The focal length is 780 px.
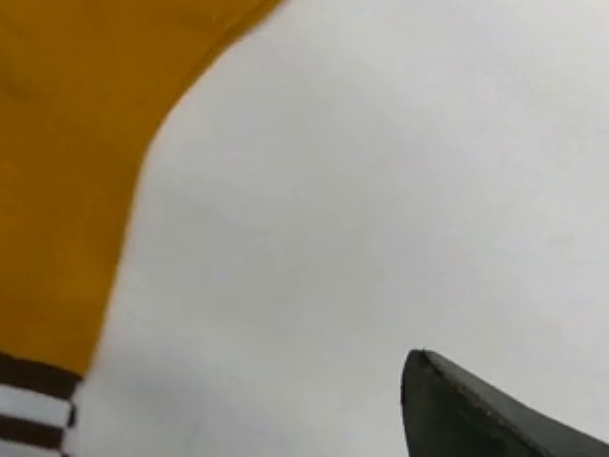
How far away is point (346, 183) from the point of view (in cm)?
36.2

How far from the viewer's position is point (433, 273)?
0.380 m

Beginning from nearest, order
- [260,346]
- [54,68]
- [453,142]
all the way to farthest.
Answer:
[54,68], [260,346], [453,142]

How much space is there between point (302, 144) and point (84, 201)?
0.340 feet

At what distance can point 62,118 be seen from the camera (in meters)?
0.297

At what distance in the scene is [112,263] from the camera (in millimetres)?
308

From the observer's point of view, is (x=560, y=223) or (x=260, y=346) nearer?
(x=260, y=346)

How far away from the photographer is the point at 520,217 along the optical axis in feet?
1.330

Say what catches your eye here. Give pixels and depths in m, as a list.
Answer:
- orange sock (74, 126): 0.299 m

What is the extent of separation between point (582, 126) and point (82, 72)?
26.3 centimetres

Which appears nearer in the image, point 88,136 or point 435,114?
point 88,136

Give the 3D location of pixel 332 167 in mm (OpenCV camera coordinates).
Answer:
(12, -27, 359)

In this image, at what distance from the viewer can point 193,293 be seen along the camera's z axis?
0.326 meters

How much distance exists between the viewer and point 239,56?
13.44 inches

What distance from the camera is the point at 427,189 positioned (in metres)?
0.381

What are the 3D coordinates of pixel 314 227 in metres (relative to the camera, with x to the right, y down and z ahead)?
(0.004, 0.000, 0.353)

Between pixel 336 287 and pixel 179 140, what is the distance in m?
0.097

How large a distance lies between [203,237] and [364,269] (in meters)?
0.079
